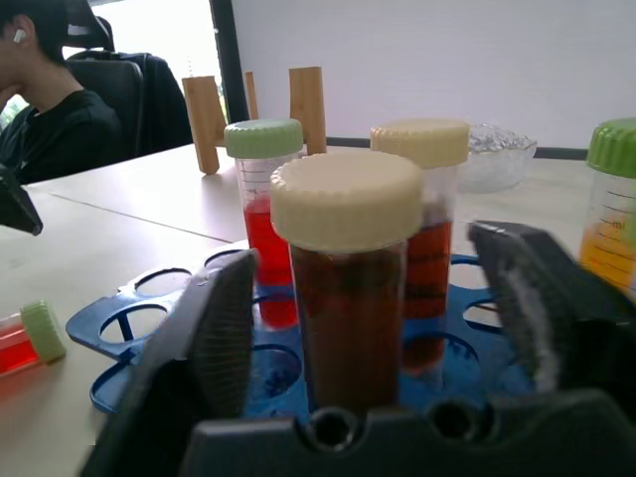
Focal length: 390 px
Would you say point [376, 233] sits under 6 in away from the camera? yes
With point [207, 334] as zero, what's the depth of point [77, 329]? Point [77, 329] is 4.0 in farther back.
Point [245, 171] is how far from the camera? Roughly 6.7 in from the viewpoint.
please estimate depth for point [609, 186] It's roughly 4.5 in from the lens.
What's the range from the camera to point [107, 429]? 2.3 in or so.
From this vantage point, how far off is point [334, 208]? It's roughly 3.0 in from the lens.
